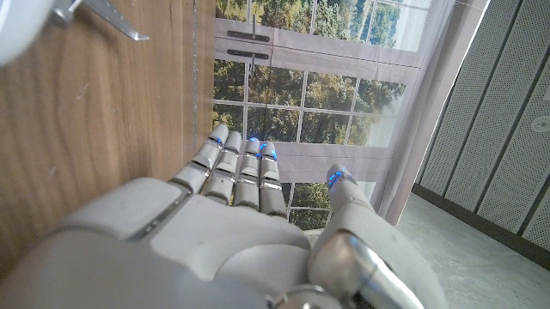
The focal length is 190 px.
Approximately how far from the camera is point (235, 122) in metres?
0.650

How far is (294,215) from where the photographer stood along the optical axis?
82.8 cm

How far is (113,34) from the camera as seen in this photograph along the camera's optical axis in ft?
0.433

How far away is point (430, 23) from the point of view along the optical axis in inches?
25.74

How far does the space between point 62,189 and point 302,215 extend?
79.3 centimetres

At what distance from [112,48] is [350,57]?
0.678m

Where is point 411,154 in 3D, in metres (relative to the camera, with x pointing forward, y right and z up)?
(0.804, 0.555, 0.025)

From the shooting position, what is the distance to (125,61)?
14.8 cm

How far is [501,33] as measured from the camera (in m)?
1.089

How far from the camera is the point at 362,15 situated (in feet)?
2.012

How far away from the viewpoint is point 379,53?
661 millimetres

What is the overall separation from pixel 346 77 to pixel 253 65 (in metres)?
0.325

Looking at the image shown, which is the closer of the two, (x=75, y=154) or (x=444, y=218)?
(x=75, y=154)

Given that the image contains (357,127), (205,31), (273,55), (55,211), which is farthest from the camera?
(357,127)

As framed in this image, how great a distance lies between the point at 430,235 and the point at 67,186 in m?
1.339

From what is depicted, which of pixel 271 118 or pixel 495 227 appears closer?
pixel 271 118

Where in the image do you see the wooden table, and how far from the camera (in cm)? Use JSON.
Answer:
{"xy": [94, 129], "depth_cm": 12.2}

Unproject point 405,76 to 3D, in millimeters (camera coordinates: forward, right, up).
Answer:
(702, 463, 286)
